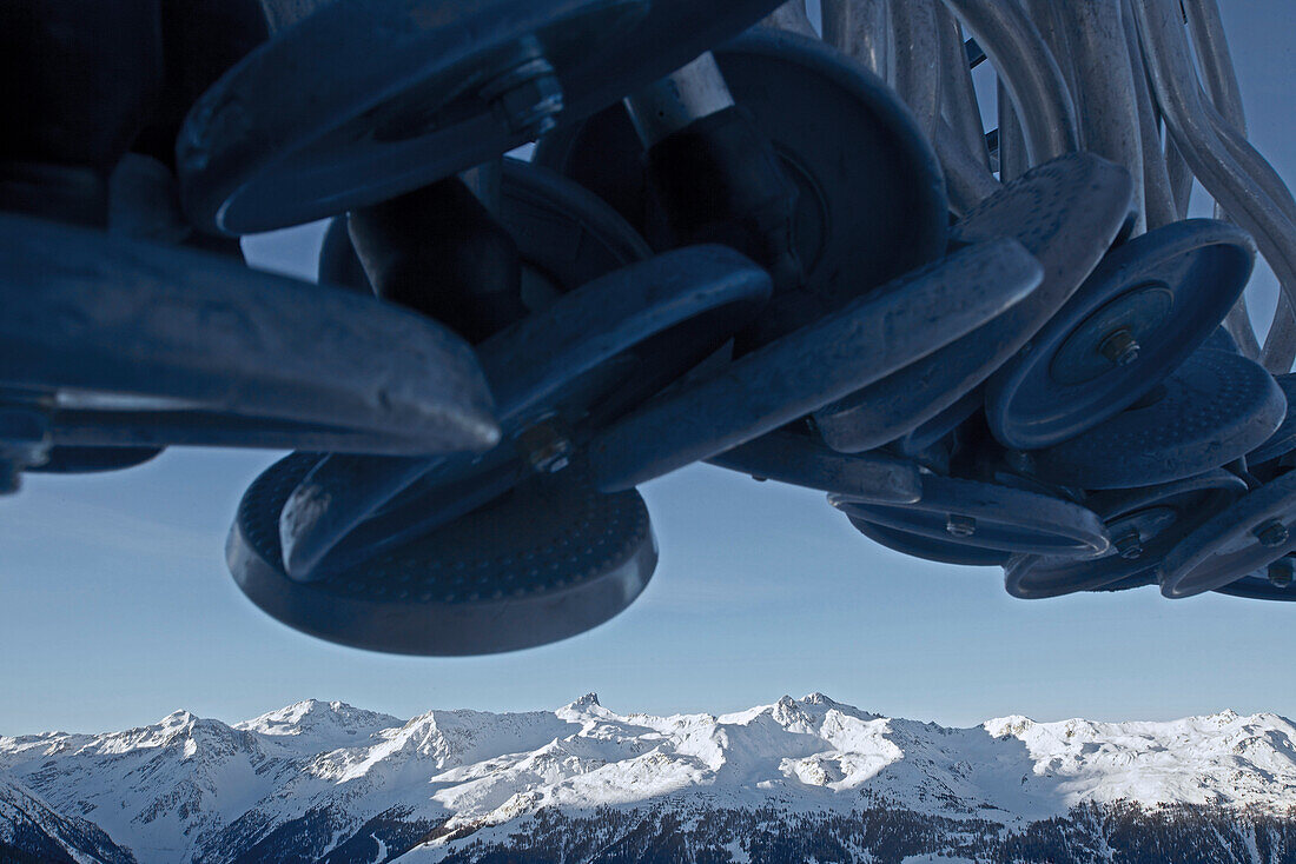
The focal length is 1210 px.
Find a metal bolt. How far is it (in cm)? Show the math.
Pixel: (527, 95)
Opposite edges: (509, 68), (548, 130)
Size in the image = sqrt((548 - 509)**2 + (130 - 68)**2) = 73 px
Actual size ~ 3.7 cm
Distance from the camera = focal length * actual size / size in the image = 1210 * 3.7 / 73 = 61.3 cm
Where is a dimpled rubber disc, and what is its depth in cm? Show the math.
Pixel: (542, 390)
Opposite edges: (285, 562), (748, 261)
Size in the image = sqrt((748 - 285)**2 + (562 - 261)**2) = 552 px
Actual size ~ 30.3 cm
Distance from the camera = focal length * actual size / size in the image = 1210 * 30.3 / 552 = 66.4 cm
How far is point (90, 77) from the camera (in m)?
0.654
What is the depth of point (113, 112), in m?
0.672
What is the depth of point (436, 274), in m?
0.763
